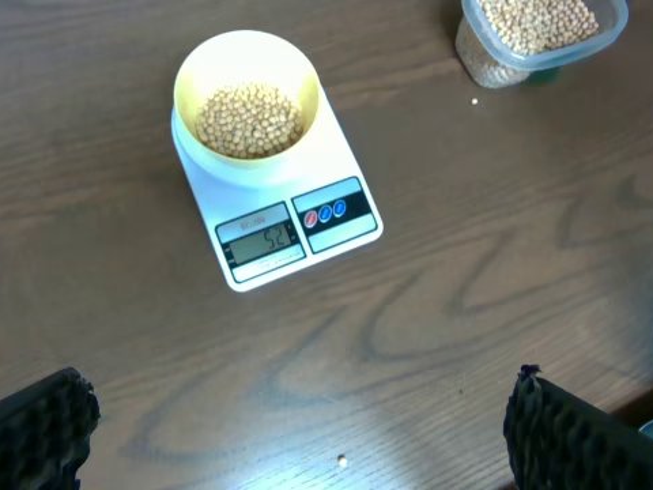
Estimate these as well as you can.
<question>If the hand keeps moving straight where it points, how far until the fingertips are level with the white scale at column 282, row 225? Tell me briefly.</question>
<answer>Roughly 29.4 centimeters.</answer>
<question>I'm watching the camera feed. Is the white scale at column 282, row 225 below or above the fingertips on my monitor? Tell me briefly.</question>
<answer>In the image, the white scale at column 282, row 225 is above the fingertips.</answer>
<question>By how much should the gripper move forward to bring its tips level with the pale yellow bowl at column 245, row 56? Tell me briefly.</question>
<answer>34.2 centimeters in the pointing direction.</answer>
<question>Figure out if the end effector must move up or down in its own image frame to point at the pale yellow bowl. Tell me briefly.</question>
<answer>Camera frame says up.</answer>
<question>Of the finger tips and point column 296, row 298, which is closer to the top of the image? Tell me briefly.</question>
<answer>Point column 296, row 298 is closer to the top edge than the finger tips.</answer>
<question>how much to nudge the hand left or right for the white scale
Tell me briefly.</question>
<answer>About 2.1 centimeters left, I think.</answer>
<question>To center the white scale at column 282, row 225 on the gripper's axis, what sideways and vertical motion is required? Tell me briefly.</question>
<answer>Go 2.1 centimeters left and 8.7 centimeters down.</answer>
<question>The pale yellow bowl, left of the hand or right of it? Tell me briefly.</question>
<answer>Left, no doubt.</answer>
